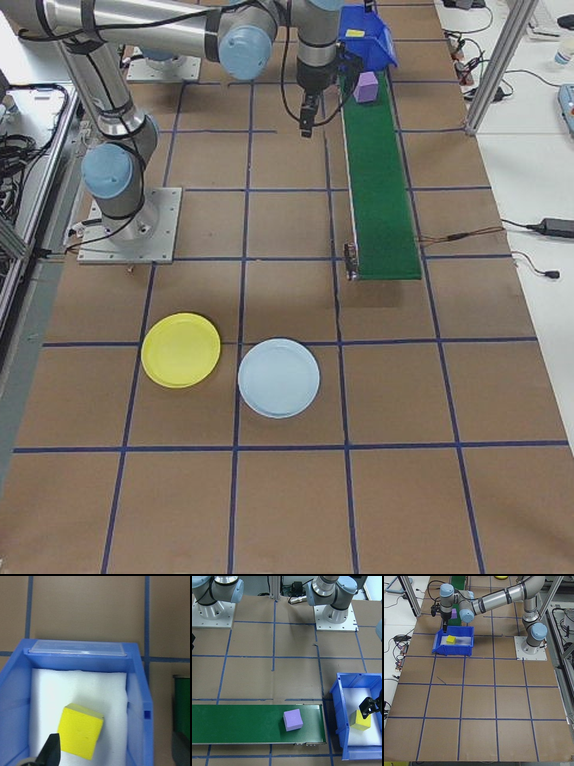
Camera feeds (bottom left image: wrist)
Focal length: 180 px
Along the camera's viewing axis, the surface at (95,661) is 30.7 centimetres out.
When the surface at (131,623) and the surface at (134,681) are compared by camera distance, the farther is the surface at (131,623).
Of the yellow block at (80,731) and the surface at (7,650), the lower depth value goes to the yellow block at (80,731).
The distance between the lens and the surface at (33,714) is 32.6 centimetres.
The surface at (160,636) appears at a camera distance of 35.9 centimetres.
The photo places the surface at (88,686) at a depth of 32.8 centimetres.
The surface at (160,636) lies at a distance from the yellow block at (80,731) of about 23.7 centimetres.
